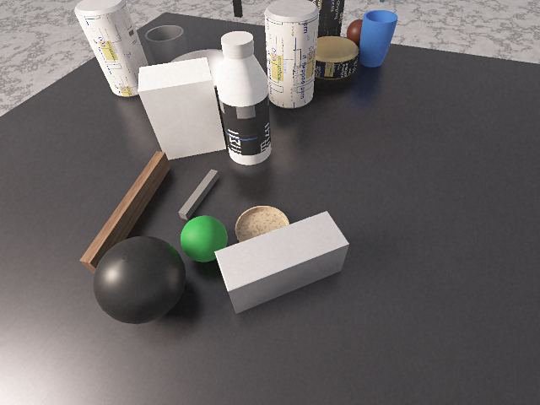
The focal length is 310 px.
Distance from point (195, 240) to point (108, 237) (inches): 3.6 inches
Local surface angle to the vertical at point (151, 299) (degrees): 27 deg
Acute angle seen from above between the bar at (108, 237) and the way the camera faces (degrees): 17 deg
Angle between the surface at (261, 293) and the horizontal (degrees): 90 deg
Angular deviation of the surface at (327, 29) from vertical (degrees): 0 deg
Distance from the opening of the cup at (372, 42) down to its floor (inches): 2.5 inches
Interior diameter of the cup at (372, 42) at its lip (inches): 1.7 inches
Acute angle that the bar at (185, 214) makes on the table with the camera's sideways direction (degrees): 67 deg
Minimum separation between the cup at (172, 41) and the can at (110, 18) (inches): 0.7 inches
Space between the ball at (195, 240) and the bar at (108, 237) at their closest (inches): 2.7 inches
